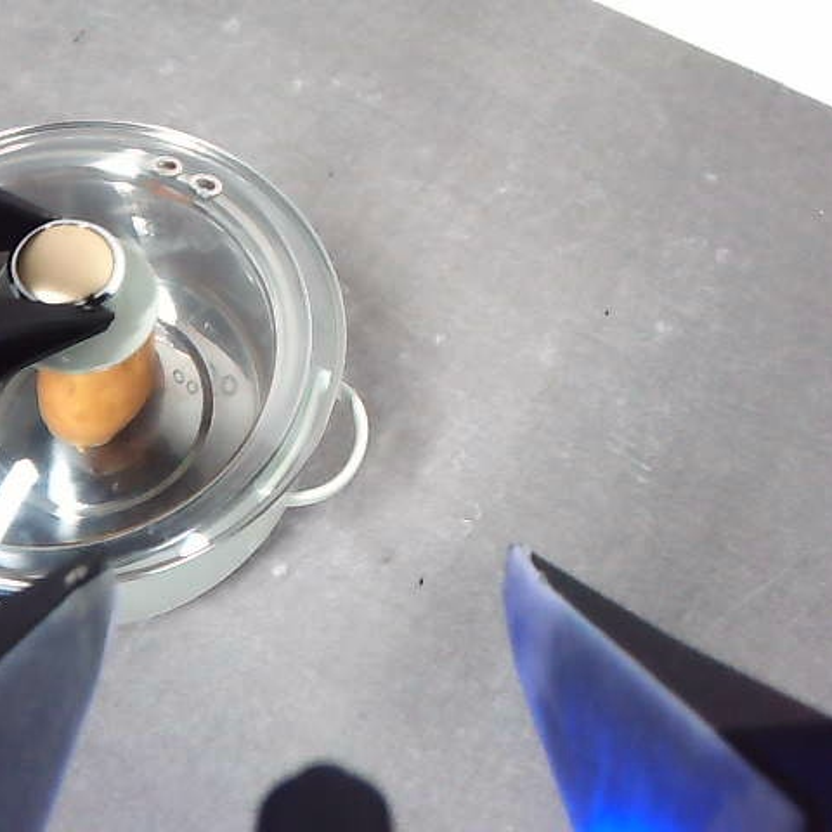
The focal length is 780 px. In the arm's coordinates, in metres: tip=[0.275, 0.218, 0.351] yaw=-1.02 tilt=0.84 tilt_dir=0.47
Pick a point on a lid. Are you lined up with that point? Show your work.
Lid: pixel (248, 295)
Where the gripper would land if lowered straight down: (247, 730)
Gap right in the picture ~ -0.014 m
Gap up in the picture ~ 0.203 m
Picture right, in the arm's axes = (cos(yaw), sin(yaw)) = (cos(-1.02), sin(-1.02)) = (0.523, -0.852)
Picture up, in the arm's axes = (-sin(yaw), cos(yaw)) = (0.852, 0.523)
Move = gap right * picture right + gap up * picture up = -0.014 * (0.523, -0.852) + 0.203 * (0.852, 0.523) = (0.166, 0.118) m
Goal = tip + move = (0.275, 0.218) + (0.166, 0.118) = (0.441, 0.336) m
Length of the move = sqrt(0.166**2 + 0.118**2) = 0.204 m
Lined up (within 0.02 m)? 0.204 >= 0.02, so no
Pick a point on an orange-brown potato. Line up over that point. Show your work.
Orange-brown potato: pixel (94, 399)
Where the gripper would land if lowered straight down: (247, 730)
Gap right in the picture ~ -0.088 m
Gap up in the picture ~ 0.145 m
Picture right, in the arm's axes = (cos(yaw), sin(yaw)) = (cos(-1.02), sin(-1.02)) = (0.523, -0.852)
Picture up, in the arm's axes = (-sin(yaw), cos(yaw)) = (0.852, 0.523)
Move = gap right * picture right + gap up * picture up = -0.088 * (0.523, -0.852) + 0.145 * (0.852, 0.523) = (0.078, 0.151) m
Goal = tip + move = (0.275, 0.218) + (0.078, 0.151) = (0.353, 0.369) m
Length of the move = sqrt(0.078**2 + 0.151**2) = 0.170 m
Already lined up (within 0.02 m)? 0.170 >= 0.02, so no
